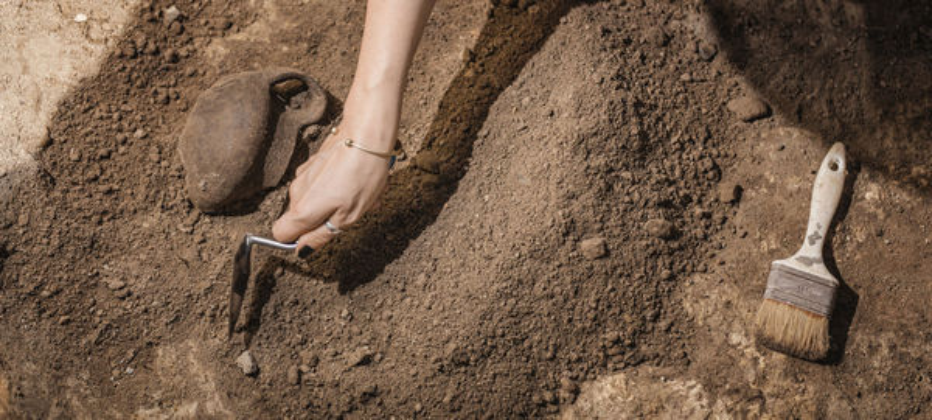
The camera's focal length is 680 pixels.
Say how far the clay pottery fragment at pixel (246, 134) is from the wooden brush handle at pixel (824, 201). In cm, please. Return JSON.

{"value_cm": 53.5}

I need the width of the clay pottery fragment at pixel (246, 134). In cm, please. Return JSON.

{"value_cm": 10.9}

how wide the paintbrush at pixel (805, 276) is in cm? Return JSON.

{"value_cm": 6.1}

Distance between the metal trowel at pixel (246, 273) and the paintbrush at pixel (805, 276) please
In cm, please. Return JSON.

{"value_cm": 50.5}

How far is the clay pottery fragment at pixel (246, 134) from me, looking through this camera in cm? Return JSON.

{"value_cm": 64.5}

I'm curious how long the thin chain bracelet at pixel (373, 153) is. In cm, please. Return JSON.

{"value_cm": 6.8}

